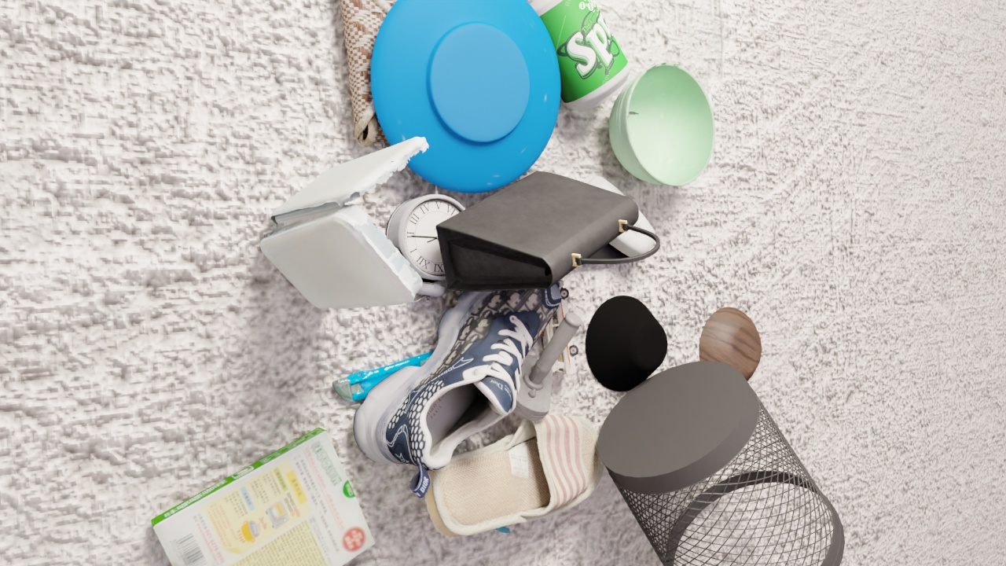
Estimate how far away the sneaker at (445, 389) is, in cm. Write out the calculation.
Opposite edges: (553, 284), (383, 461)
Actual size across the line of sight ≈ 24.7 cm
Size in the image = √((553 - 383)² + (461 - 284)²) = 245 px
Focal length ≈ 720 px
Depth = focal length · actual size / size in the image = 720 · 24.7 / 245 = 72.6 cm
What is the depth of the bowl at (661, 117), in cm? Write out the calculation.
Opposite edges: (661, 64), (660, 184)
Actual size across the line of sight ≈ 15.2 cm
Size in the image = √((661 - 660)² + (184 - 64)²) = 120 px
Depth = focal length · actual size / size in the image = 720 · 15.2 / 120 = 91.2 cm
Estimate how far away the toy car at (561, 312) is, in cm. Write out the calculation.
Opposite edges: (559, 282), (575, 365)
Actual size across the line of sight ≈ 10.1 cm
Size in the image = √((575 - 559)² + (365 - 282)²) = 85 px
Depth = focal length · actual size / size in the image = 720 · 10.1 / 85 = 85.6 cm
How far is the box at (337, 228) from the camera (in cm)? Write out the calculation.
Opposite edges: (424, 138), (315, 306)
Actual size across the line of sight ≈ 17.6 cm
Size in the image = √((424 - 315)² + (306 - 138)²) = 200 px
Depth = focal length · actual size / size in the image = 720 · 17.6 / 200 = 63.4 cm
